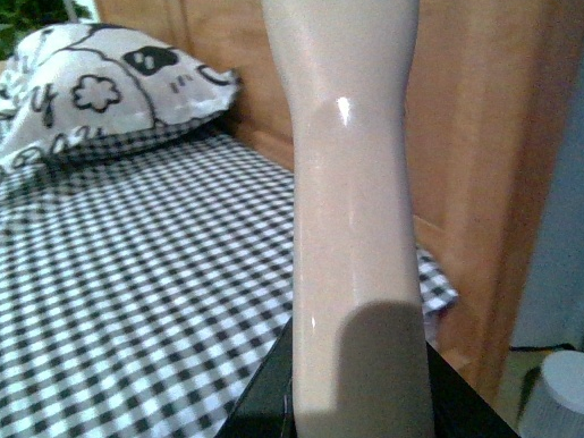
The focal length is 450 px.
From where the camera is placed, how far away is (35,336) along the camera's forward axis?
1.442ft

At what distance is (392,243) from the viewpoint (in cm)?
7.7

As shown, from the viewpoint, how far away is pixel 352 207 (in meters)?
0.079

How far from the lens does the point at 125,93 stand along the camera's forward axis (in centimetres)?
73.0

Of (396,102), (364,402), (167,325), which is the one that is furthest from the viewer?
(167,325)

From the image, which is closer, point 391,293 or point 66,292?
point 391,293

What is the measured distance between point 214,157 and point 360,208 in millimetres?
729

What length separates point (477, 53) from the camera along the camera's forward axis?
14.44 inches

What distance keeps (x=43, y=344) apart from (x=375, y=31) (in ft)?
1.468

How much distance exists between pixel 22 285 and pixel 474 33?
0.525m

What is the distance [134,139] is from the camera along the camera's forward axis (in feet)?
2.443

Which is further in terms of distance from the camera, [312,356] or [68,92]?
[68,92]

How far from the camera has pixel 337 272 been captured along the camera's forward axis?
0.245 ft

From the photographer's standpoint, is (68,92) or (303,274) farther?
(68,92)

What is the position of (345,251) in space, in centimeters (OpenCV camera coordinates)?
(0.9, 0.5, 7.6)

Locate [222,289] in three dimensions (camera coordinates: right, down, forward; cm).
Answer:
(-7.1, 7.3, 46.7)

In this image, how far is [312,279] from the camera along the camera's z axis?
77 millimetres

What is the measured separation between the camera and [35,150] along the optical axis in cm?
69.2

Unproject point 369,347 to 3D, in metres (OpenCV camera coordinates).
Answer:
(0.012, 0.020, 0.069)

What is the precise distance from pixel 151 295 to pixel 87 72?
0.430 m

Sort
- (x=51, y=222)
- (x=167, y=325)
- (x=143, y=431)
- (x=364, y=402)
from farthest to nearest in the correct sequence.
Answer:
1. (x=51, y=222)
2. (x=167, y=325)
3. (x=143, y=431)
4. (x=364, y=402)

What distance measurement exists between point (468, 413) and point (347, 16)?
0.080 metres

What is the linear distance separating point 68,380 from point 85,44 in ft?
1.894
